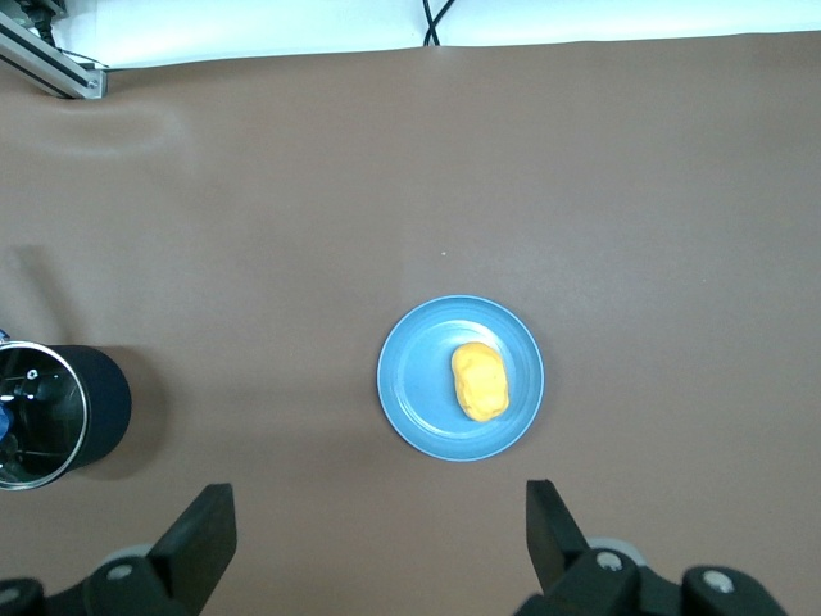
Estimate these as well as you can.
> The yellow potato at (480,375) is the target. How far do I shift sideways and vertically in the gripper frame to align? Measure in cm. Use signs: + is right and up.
(9.0, -6.1)
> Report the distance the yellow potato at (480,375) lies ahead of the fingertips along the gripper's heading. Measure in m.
0.396
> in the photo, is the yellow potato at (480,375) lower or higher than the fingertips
higher
